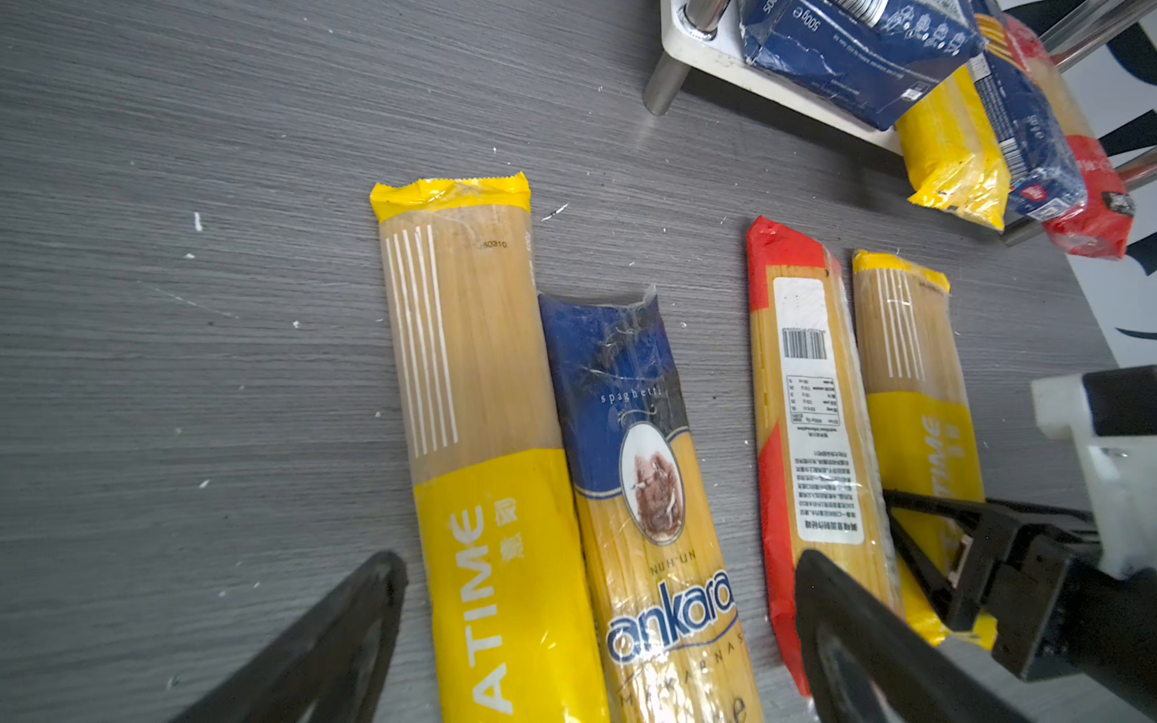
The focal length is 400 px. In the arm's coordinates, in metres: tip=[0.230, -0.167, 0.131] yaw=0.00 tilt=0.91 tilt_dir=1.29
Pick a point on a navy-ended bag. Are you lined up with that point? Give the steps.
Navy-ended bag: pixel (651, 500)
Spot straight below the gripper: (524, 557)
Offset right in the picture ≈ 0.066 m
Offset up in the picture ≈ 0.021 m
Picture right, in the arm's axes = (cos(yaw), sin(yaw)) = (cos(0.00), sin(0.00)) = (1.000, 0.000)
Picture up, in the arm's axes = (-sin(yaw), cos(yaw)) = (0.000, 1.000)
Move = offset right × picture right + offset up × picture up = 0.066 × (1.000, 0.000) + 0.021 × (0.000, 1.000) = (0.066, 0.021) m
Target = tip + move = (0.230, -0.167) + (0.066, 0.021) = (0.296, -0.146) m
Length of the move = √(0.066² + 0.021²) = 0.069 m
Lined up (within 0.02 m)? 0.069 ≥ 0.02, so no
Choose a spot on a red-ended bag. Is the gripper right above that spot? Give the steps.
Red-ended bag: pixel (808, 438)
Spot straight below the gripper: (524, 557)
Offset right in the picture ≈ 0.178 m
Offset up in the picture ≈ 0.056 m
Picture right, in the arm's axes = (cos(yaw), sin(yaw)) = (cos(0.00), sin(0.00)) = (1.000, 0.000)
Picture up, in the arm's axes = (-sin(yaw), cos(yaw)) = (0.000, 1.000)
Move = offset right × picture right + offset up × picture up = 0.178 × (1.000, 0.000) + 0.056 × (0.000, 1.000) = (0.178, 0.056) m
Target = tip + move = (0.230, -0.167) + (0.178, 0.056) = (0.408, -0.111) m
Length of the move = √(0.178² + 0.056²) = 0.187 m
Lined up (within 0.02 m)? 0.187 ≥ 0.02, so no
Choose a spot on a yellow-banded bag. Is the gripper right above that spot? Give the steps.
Yellow-banded bag: pixel (476, 438)
Spot straight below the gripper: (524, 557)
Offset right in the picture ≈ -0.022 m
Offset up in the picture ≈ 0.044 m
Picture right, in the arm's axes = (cos(yaw), sin(yaw)) = (cos(0.00), sin(0.00)) = (1.000, 0.000)
Picture up, in the arm's axes = (-sin(yaw), cos(yaw)) = (0.000, 1.000)
Move = offset right × picture right + offset up × picture up = -0.022 × (1.000, 0.000) + 0.044 × (0.000, 1.000) = (-0.022, 0.044) m
Target = tip + move = (0.230, -0.167) + (-0.022, 0.044) = (0.208, -0.123) m
Length of the move = √((-0.022)² + 0.044²) = 0.049 m
Lined up (within 0.02 m)? 0.049 ≥ 0.02, so no
